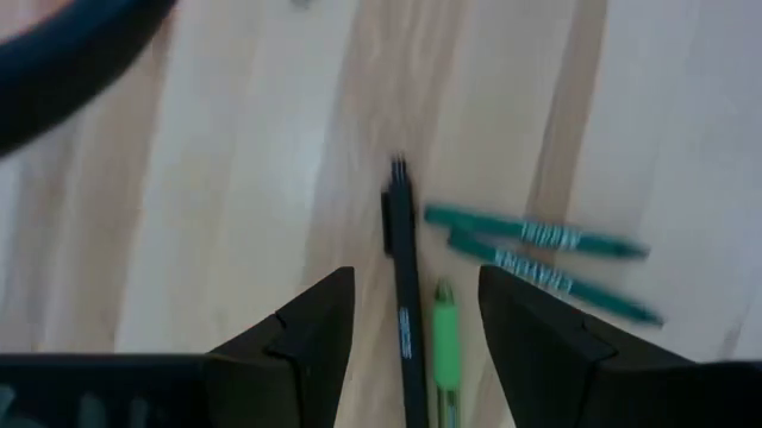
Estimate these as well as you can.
**To stop the black pen @ [398, 209] from being pushed sideways into the green pen @ [549, 235], which side of the black pen @ [398, 209] should a stopper go on, left or right, as the camera sees it?**
right

**If the image is rotated 180 degrees, which side of the black pen @ [398, 209] does the green pen @ [549, 235] end up on: right or left?**
left

